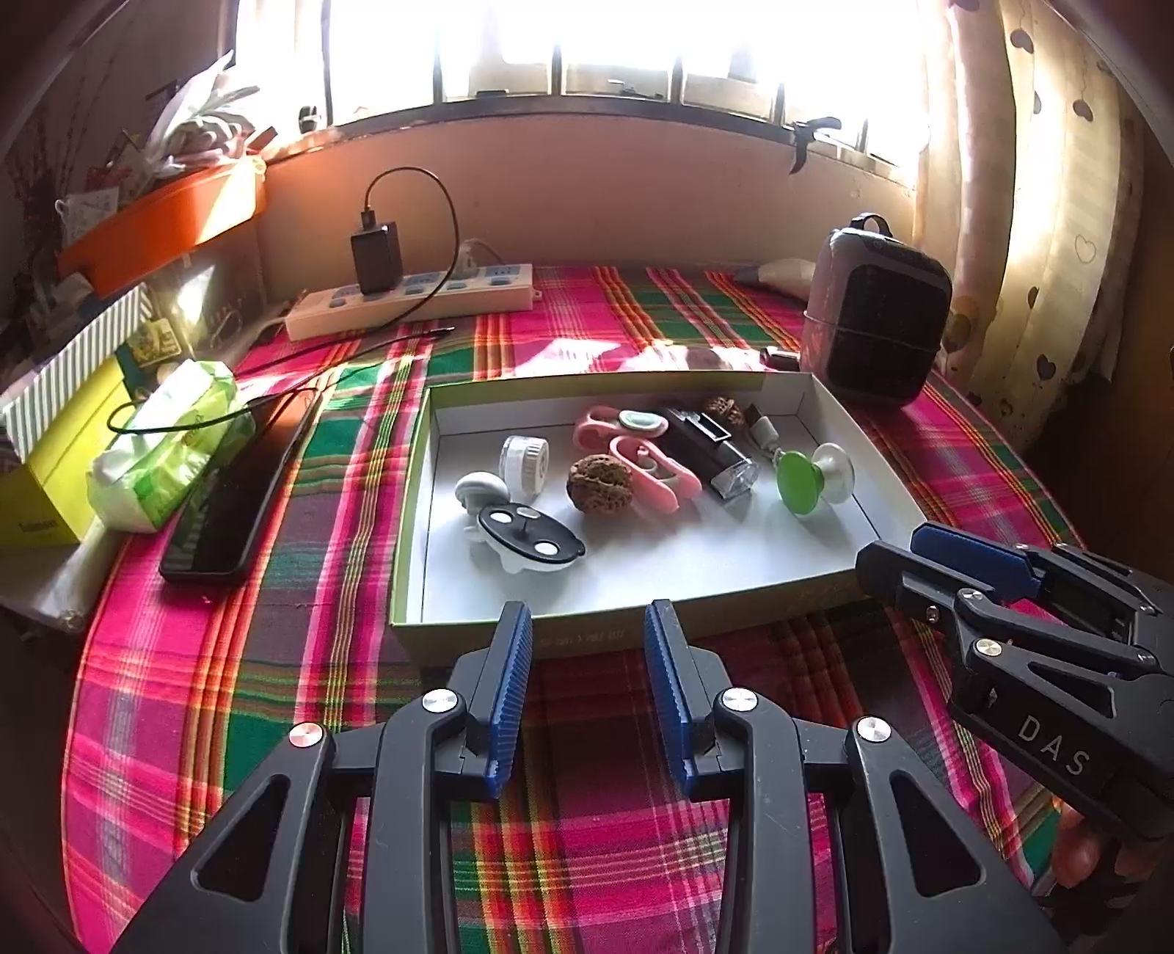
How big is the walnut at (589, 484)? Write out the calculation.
Actual size: about 3.0 cm
Endpoints: (566, 484), (631, 484)
Size in pixels = 631 - 566 = 65 px
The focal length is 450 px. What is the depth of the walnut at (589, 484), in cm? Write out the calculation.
Depth = focal length * actual size / size in pixels = 450 * 3.0 / 65 = 20.8 cm
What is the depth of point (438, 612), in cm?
17.7
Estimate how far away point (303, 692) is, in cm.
14.9
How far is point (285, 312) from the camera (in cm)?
43.4
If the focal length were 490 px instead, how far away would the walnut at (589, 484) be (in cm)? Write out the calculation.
Depth = focal length * actual size / size in pixels = 490 * 3.0 / 65 = 22.6 cm
